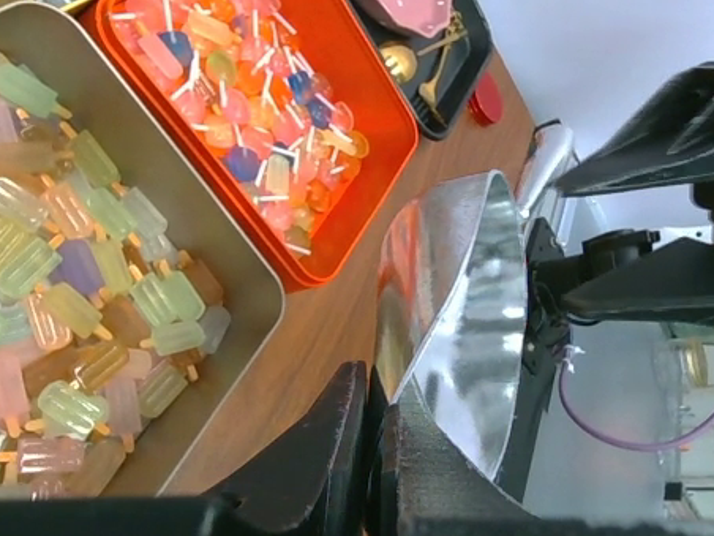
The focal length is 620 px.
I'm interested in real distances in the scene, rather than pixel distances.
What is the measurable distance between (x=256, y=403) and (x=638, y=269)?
0.786ft

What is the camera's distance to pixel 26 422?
27.6cm

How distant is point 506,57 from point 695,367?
609 mm

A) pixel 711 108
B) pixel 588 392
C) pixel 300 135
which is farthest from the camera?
pixel 588 392

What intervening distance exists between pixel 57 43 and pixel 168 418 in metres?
0.183

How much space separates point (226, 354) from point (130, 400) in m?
0.052

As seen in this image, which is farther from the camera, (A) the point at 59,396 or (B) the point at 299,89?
(B) the point at 299,89

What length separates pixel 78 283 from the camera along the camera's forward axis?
305 millimetres

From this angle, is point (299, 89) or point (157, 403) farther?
point (299, 89)

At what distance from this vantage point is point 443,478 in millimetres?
80

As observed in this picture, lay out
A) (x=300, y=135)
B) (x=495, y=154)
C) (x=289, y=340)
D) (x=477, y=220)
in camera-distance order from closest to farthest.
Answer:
(x=477, y=220) < (x=289, y=340) < (x=300, y=135) < (x=495, y=154)

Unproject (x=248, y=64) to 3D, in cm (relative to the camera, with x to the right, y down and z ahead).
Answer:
(-7.1, -13.6, 41.8)

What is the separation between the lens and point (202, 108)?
384mm

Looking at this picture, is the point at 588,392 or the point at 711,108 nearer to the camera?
the point at 711,108

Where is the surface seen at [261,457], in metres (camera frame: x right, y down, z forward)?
(-0.014, 0.028, 0.091)

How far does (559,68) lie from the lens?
803 millimetres

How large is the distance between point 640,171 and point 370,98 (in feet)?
0.994

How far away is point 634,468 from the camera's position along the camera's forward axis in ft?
2.742

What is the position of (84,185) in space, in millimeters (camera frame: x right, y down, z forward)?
(-134, -41, 317)

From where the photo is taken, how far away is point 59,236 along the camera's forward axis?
0.991ft

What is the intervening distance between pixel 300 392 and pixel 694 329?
2.966ft

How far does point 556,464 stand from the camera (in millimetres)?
656

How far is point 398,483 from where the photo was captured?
78 millimetres
